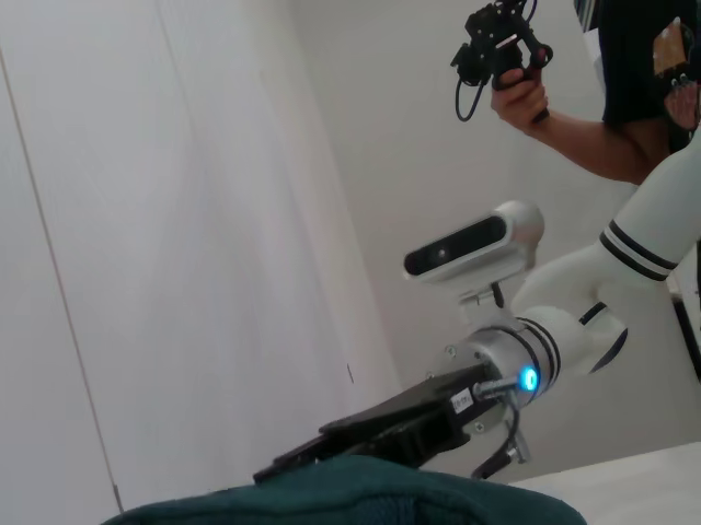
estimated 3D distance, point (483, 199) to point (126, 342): 1.13 metres
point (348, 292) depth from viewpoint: 1.51 metres
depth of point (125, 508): 0.65 metres
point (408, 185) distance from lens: 1.70 metres
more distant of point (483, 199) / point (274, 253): Point (483, 199)
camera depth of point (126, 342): 0.72 metres
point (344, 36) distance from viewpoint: 1.74 metres
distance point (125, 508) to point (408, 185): 1.21 metres
